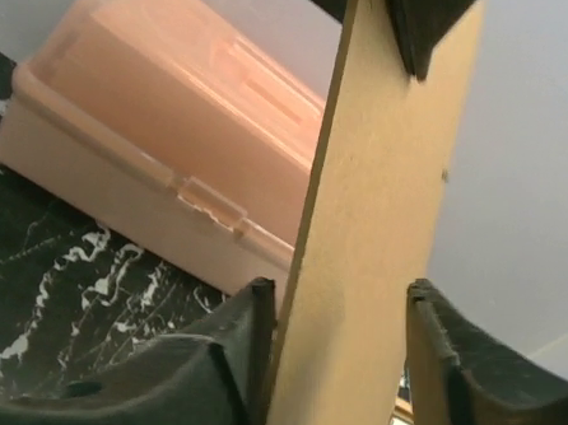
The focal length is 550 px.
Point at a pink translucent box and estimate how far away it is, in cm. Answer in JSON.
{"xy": [159, 127], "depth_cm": 53.0}
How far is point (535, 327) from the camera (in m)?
1.026
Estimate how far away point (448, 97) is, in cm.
24.1
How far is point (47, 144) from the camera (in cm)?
53.2
